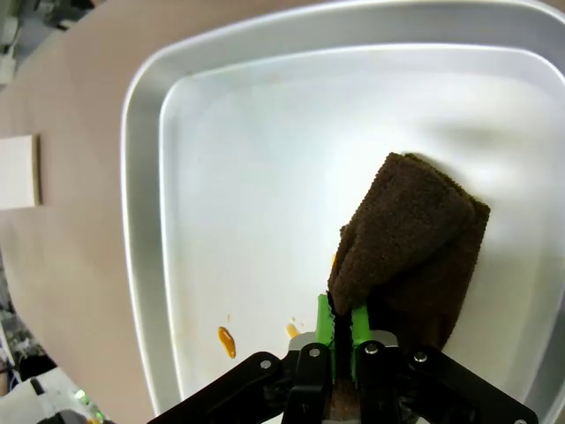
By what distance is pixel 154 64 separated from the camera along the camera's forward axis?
7.24 inches

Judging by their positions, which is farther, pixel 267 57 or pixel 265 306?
pixel 265 306

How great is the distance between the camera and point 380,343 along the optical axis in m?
0.10

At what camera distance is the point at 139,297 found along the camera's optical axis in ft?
0.76

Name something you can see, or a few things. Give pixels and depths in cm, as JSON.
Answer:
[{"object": "silver metal tray", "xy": [142, 222], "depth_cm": 22.7}, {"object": "dark brown cloth", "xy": [410, 239], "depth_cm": 11.7}]

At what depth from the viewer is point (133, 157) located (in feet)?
0.71

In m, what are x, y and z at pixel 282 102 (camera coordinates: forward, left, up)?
(0.172, -0.003, 0.067)

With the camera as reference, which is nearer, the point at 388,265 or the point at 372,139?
the point at 388,265

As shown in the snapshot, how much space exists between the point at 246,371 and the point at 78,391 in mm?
835

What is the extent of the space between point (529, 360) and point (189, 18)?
1.003 ft

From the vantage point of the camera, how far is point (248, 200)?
7.60 inches

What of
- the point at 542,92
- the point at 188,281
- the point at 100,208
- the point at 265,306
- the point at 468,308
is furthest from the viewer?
the point at 100,208

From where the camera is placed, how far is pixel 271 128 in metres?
0.18

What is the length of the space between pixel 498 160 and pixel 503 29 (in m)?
0.07

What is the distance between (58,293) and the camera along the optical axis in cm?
39.3

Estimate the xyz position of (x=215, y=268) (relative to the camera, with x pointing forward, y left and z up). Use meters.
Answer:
(0.215, 0.042, -0.032)

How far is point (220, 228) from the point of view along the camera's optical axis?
0.21m

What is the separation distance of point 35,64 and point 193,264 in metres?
0.46
